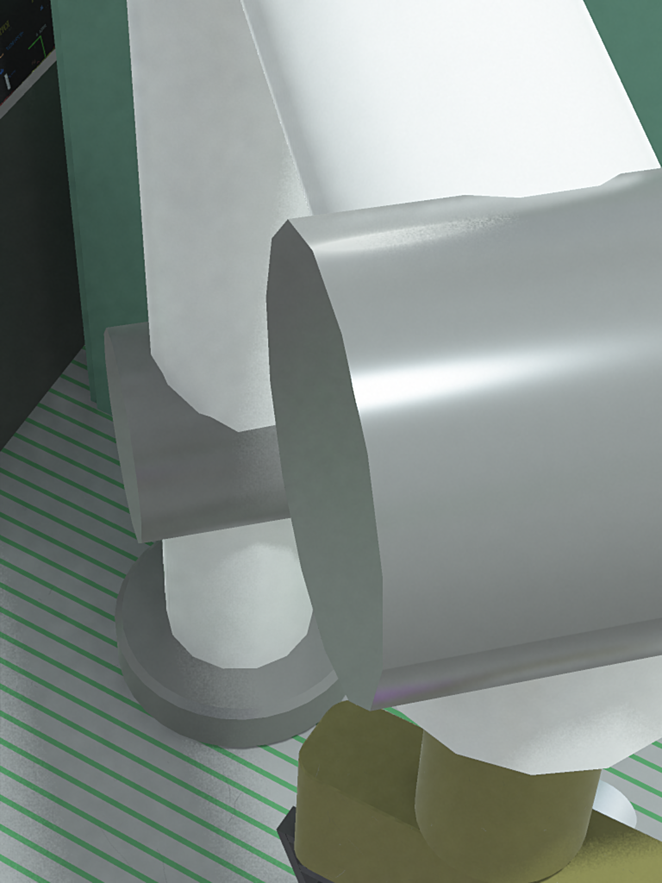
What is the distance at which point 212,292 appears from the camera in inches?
27.97

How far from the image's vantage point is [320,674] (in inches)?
35.73

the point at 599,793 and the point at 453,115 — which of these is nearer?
the point at 453,115

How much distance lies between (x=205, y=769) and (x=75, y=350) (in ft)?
1.011

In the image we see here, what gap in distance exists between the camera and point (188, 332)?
0.732 meters

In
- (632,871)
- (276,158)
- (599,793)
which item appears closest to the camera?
(632,871)

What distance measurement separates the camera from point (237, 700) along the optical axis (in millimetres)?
896

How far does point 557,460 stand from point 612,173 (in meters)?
0.075

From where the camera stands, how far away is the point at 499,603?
32.5 centimetres

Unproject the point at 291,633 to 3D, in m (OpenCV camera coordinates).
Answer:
(-0.020, 0.099, 0.904)

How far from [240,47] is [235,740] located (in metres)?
0.411

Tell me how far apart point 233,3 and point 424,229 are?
0.300m

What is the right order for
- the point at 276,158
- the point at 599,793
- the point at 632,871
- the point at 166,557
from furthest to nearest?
1. the point at 166,557
2. the point at 276,158
3. the point at 599,793
4. the point at 632,871

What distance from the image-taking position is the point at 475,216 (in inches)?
13.47

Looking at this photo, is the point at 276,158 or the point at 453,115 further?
the point at 276,158

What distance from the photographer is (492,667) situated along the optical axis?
0.341 metres

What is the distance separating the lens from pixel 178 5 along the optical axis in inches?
24.23

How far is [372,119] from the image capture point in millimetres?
376

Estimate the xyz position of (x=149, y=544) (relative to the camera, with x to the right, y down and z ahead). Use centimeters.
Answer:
(-10.4, 5.9, 100.2)

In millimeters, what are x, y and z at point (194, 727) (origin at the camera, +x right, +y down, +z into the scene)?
(-71, 148, 905)

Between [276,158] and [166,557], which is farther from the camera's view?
[166,557]

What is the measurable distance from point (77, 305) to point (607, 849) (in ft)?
2.233

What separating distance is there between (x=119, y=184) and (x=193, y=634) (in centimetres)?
23.7
